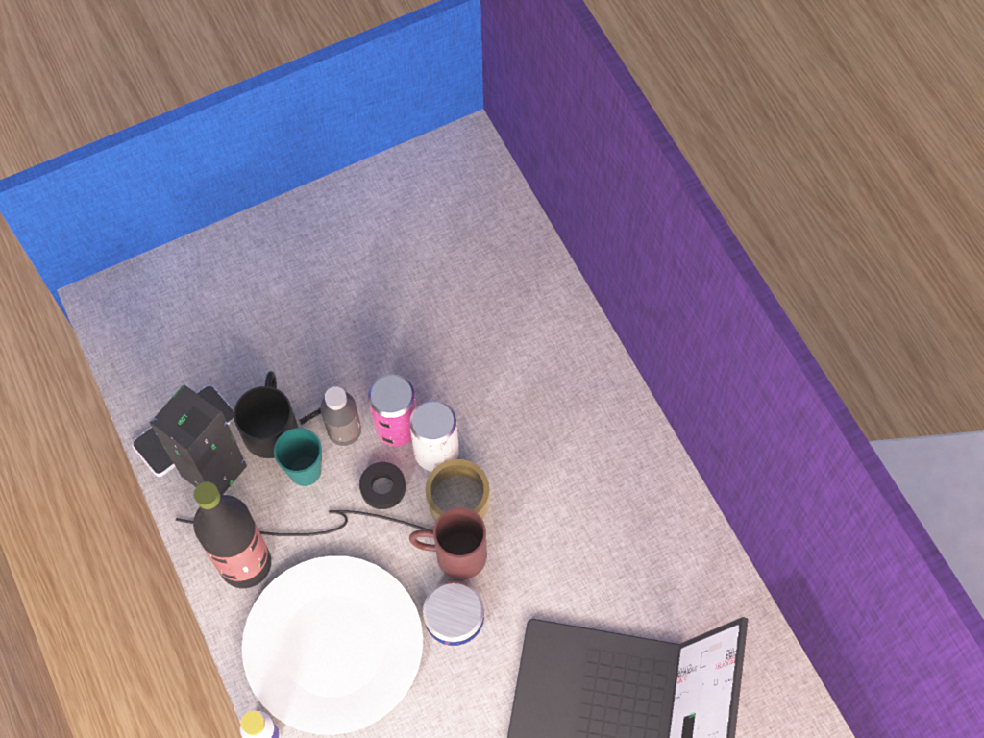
(1) distance camera the point at (223, 539)
Solution: 1.92 m.
(2) Taking depth into account, what's the distance between the cup near (300, 455) and the box near (199, 440)?
Solution: 0.23 m.
(3) So which is further, the point at (850, 409) or the box near (199, 440)?
Solution: The point at (850, 409).
(4) So how far away from us is the cup near (300, 455) in this picture?
Solution: 2.17 m.
